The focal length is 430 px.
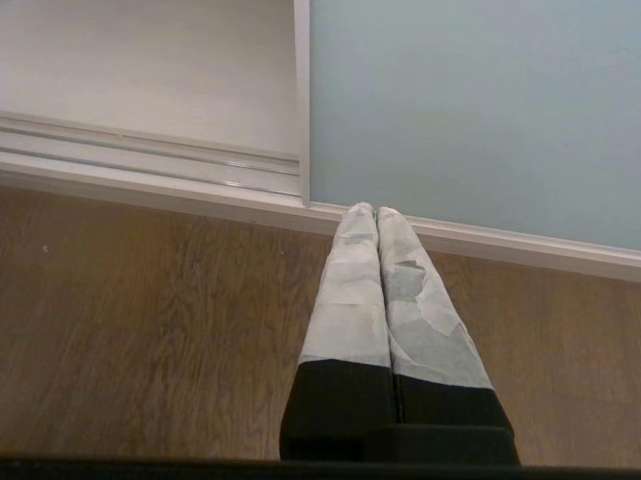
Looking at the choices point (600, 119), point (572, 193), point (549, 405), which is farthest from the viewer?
point (549, 405)

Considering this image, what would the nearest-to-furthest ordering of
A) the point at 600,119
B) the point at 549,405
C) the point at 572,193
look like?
the point at 600,119 < the point at 572,193 < the point at 549,405

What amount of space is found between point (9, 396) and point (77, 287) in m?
0.192

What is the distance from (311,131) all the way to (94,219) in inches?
19.32

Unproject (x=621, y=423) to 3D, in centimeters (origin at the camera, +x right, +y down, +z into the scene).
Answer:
(50.1, 30.5, 68.6)

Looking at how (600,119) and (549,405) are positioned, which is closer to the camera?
(600,119)

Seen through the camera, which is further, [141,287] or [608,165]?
[141,287]

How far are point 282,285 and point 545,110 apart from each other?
1.627 feet

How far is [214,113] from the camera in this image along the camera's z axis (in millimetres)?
823

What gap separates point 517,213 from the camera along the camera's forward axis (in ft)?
2.173

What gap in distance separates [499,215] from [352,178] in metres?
0.246

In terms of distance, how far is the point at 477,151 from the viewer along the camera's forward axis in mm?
542

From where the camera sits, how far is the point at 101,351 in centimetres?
71.1

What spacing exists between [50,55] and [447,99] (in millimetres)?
816

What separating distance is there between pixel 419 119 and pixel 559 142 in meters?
0.173

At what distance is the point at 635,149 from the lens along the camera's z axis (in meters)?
0.498

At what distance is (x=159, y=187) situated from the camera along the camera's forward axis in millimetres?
769

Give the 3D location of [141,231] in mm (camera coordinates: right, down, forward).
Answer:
(-332, -17, 802)

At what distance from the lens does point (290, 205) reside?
0.758 meters

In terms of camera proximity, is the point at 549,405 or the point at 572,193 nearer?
the point at 572,193

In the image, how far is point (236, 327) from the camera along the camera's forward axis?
736mm

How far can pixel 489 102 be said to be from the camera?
46.5 centimetres

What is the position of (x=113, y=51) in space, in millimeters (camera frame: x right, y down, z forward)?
(-421, -383, 876)
